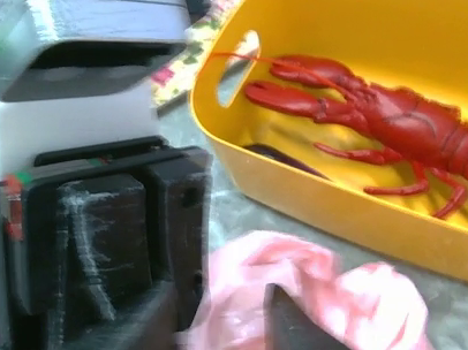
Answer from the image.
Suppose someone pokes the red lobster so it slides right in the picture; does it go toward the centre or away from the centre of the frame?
Away from the centre.

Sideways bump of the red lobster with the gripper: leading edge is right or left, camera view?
Right.

